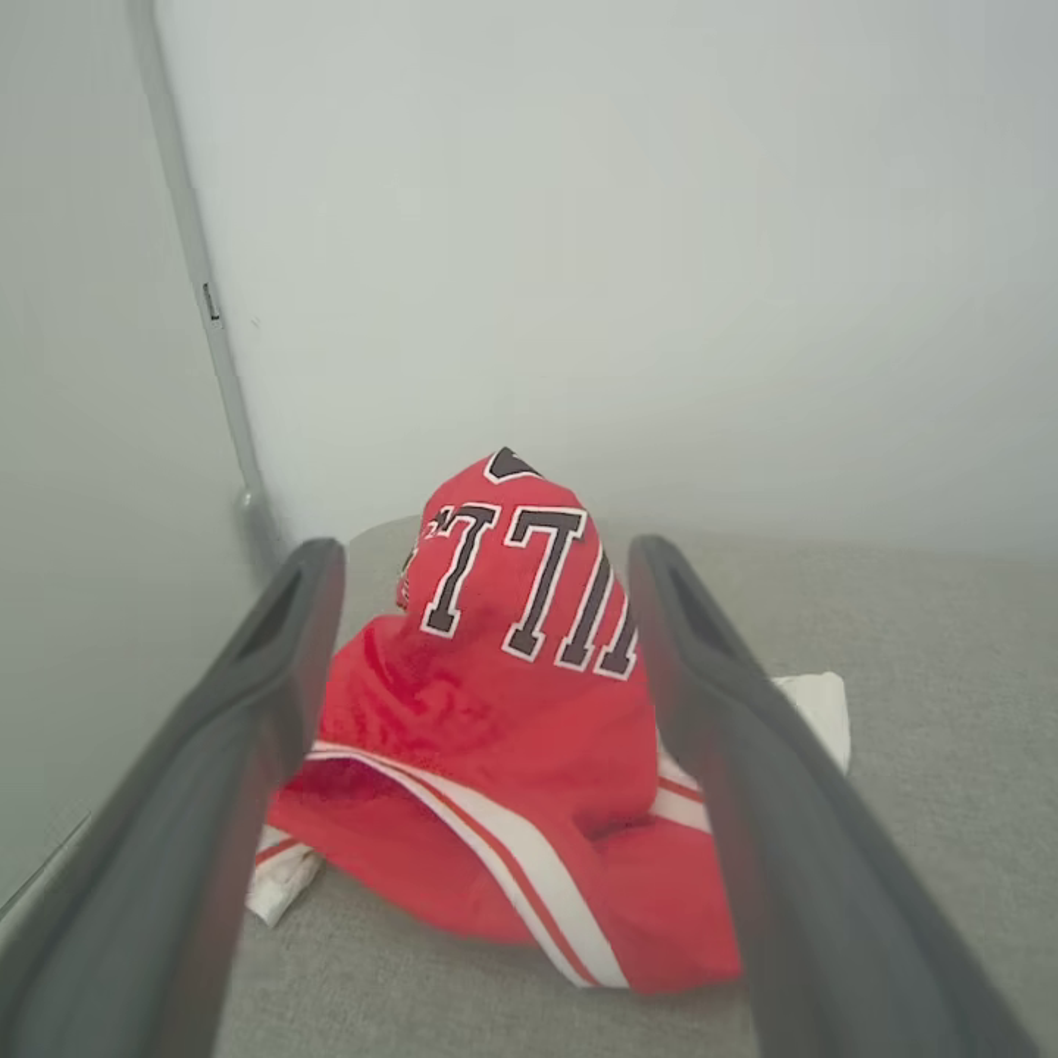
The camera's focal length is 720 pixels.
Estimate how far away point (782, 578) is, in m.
0.41
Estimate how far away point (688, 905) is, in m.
0.20
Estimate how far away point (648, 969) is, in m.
0.19
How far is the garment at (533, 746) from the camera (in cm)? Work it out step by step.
Real size ~ 14.6 cm
Edge pixels: (492, 940), (585, 512)
Size in pixels = sqrt((585 - 492)**2 + (940 - 512)**2) = 438 px
Depth = focal length * real size / size in pixels = 720 * 14.6 / 438 = 24.0 cm
